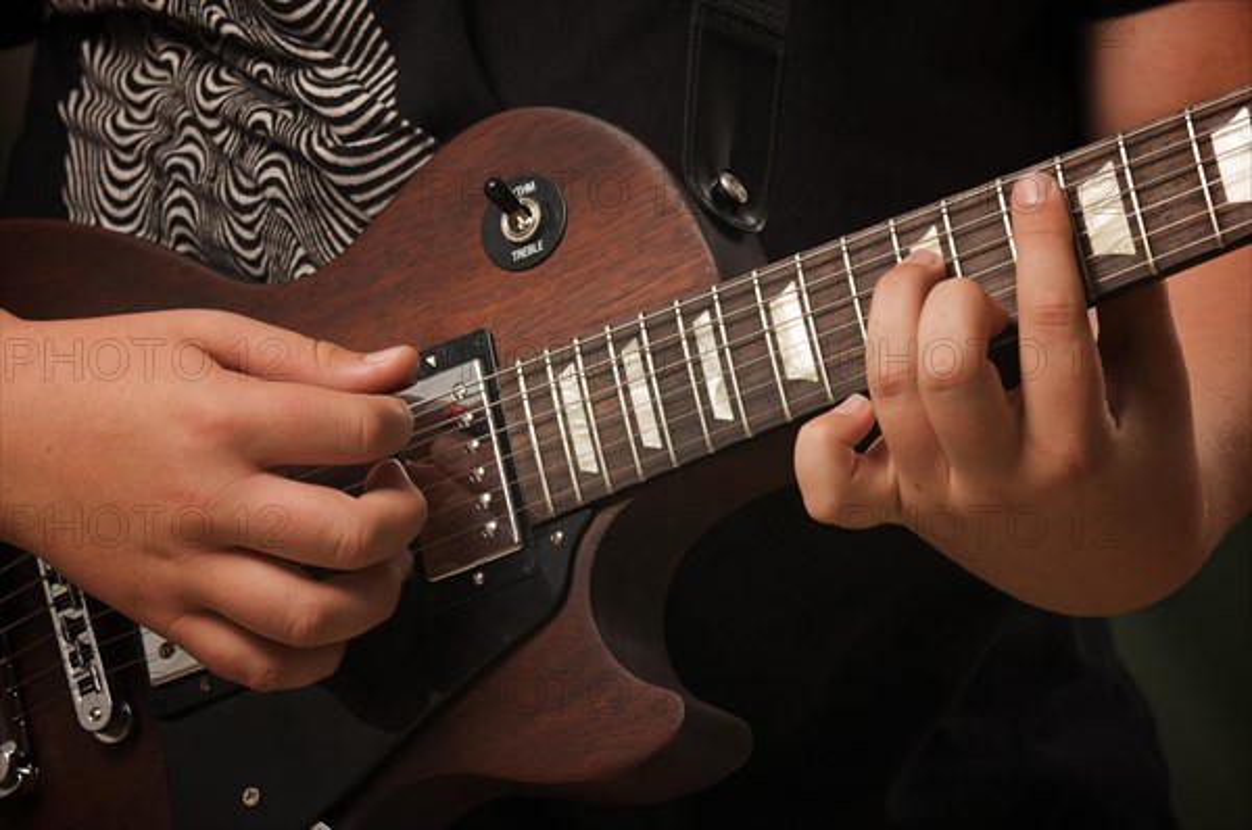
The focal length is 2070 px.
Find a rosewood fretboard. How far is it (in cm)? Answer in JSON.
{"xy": [829, 295], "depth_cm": 70.3}
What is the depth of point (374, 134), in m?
0.862
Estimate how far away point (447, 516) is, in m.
0.772
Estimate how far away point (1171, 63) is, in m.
0.785
